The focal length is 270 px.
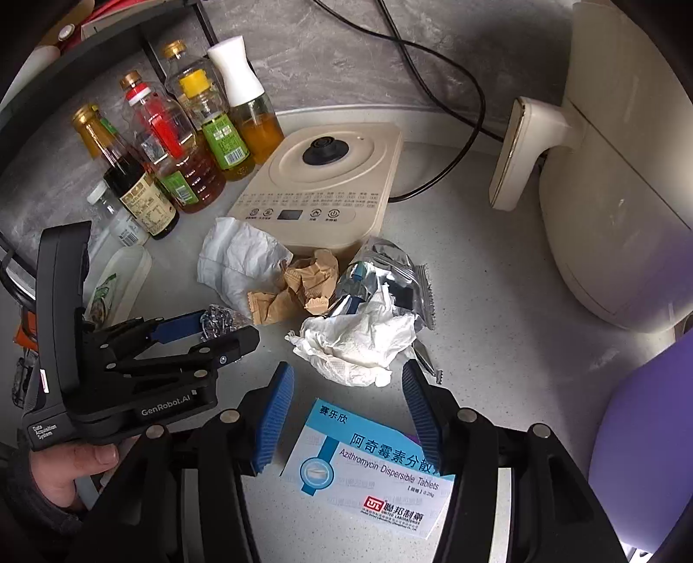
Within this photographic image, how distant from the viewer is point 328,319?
17.0cm

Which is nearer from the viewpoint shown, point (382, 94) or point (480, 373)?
point (480, 373)

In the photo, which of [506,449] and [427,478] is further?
[427,478]

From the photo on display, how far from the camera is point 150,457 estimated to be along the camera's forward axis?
0.05 meters

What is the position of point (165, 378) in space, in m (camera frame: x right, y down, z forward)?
(-0.085, 0.038, 0.100)

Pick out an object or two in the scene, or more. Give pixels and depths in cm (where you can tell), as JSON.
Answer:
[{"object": "tissue wad", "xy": [359, 342], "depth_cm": 15.9}, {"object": "blue-white tablet box", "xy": [369, 468], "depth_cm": 13.2}, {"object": "purple bin", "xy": [640, 433]}, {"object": "silver wrapper", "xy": [380, 269], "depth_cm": 16.8}]

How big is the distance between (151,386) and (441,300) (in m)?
0.20

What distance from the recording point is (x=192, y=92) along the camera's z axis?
215 mm

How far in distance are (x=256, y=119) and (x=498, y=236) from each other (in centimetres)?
33.1

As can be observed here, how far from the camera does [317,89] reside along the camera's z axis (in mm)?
289

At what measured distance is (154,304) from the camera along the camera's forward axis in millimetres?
261

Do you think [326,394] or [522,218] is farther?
[522,218]

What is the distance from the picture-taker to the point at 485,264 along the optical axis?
205mm

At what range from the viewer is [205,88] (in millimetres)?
220

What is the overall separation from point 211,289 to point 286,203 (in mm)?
118

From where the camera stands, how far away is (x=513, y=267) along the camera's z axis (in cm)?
19.8

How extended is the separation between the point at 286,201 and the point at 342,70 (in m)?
0.20

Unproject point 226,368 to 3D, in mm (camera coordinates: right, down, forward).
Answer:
(-102, 61, 205)
